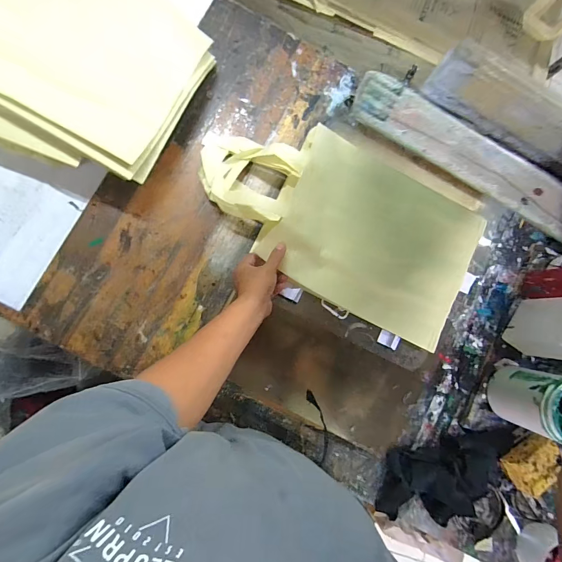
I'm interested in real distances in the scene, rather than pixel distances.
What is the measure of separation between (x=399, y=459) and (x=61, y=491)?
0.579 metres

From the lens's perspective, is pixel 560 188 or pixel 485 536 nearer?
pixel 560 188

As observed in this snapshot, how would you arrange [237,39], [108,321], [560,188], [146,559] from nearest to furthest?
1. [146,559]
2. [560,188]
3. [108,321]
4. [237,39]

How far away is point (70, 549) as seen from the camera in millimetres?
166

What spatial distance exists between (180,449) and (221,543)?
10.1cm

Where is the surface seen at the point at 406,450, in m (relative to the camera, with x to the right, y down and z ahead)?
(0.235, 0.319, 0.612)

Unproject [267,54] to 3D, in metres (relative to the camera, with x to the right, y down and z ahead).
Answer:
(-0.028, -0.463, 0.665)

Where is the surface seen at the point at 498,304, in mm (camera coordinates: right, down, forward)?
(438, 48, 656)

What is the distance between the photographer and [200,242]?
61.1 cm

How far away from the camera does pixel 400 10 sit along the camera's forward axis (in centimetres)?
107.3

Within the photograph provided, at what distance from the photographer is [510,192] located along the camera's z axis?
0.285 m

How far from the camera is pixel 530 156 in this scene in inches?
11.28

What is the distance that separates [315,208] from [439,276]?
285 millimetres

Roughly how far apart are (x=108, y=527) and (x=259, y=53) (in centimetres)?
77.1

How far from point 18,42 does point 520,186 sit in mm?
797

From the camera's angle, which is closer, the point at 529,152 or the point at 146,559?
the point at 146,559

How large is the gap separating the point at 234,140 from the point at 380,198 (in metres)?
0.311

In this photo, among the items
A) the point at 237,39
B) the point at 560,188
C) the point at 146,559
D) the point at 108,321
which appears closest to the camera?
the point at 146,559

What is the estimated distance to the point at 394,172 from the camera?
664 millimetres

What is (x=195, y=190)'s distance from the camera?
617mm

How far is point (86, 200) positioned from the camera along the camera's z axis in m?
0.597

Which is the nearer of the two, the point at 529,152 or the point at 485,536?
the point at 529,152

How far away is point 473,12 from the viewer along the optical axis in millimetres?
1107
